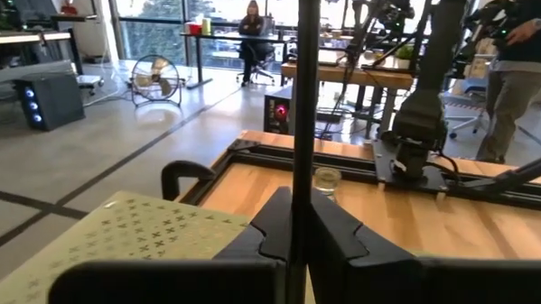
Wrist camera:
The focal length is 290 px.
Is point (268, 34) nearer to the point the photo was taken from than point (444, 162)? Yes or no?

No

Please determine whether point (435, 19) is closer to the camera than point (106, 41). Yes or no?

Yes

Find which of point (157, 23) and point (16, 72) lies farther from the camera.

Point (157, 23)

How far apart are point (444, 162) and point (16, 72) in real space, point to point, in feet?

About 11.8 ft

